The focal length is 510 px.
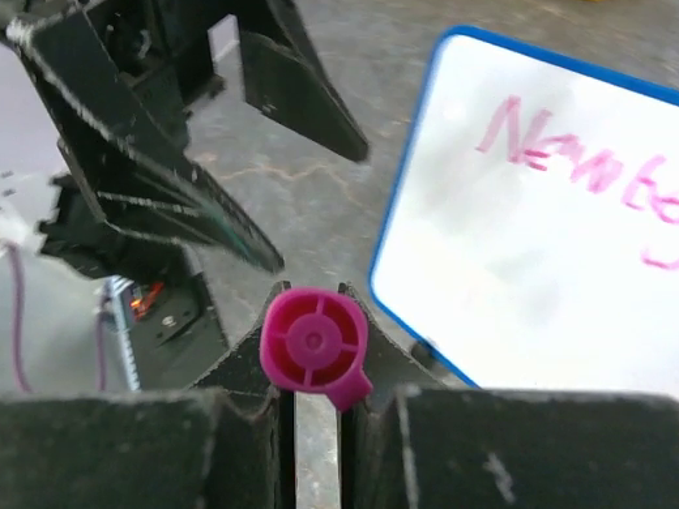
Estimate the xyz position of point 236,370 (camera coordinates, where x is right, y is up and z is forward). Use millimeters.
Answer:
(-18, -20, 88)

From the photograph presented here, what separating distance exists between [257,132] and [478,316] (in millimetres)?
363

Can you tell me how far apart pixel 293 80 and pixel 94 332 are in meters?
0.492

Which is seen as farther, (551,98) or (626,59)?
(626,59)

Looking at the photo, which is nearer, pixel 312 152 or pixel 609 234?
pixel 609 234

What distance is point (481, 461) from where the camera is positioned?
0.033 m

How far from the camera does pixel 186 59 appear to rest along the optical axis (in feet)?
0.756

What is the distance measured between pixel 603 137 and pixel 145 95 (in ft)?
0.713

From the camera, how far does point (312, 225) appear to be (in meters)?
0.498

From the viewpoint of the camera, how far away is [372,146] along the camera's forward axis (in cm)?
49.4

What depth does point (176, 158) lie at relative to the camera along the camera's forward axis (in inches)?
7.47

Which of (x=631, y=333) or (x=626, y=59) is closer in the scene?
(x=631, y=333)

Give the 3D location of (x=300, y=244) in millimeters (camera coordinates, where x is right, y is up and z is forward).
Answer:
(-38, 10, 497)

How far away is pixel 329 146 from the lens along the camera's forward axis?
26.0 cm

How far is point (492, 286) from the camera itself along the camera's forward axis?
32.1 cm

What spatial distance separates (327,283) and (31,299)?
0.479 meters

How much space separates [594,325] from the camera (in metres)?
0.276

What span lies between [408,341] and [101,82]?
302 millimetres

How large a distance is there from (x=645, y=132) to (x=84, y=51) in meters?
0.240

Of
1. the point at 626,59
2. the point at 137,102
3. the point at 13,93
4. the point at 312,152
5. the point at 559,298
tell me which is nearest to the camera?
the point at 137,102

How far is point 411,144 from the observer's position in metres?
0.346

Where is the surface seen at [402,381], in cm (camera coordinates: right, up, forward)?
(1.0, -2.0, 8.3)

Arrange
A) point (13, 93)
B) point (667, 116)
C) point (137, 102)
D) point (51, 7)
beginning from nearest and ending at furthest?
point (51, 7) < point (137, 102) < point (667, 116) < point (13, 93)
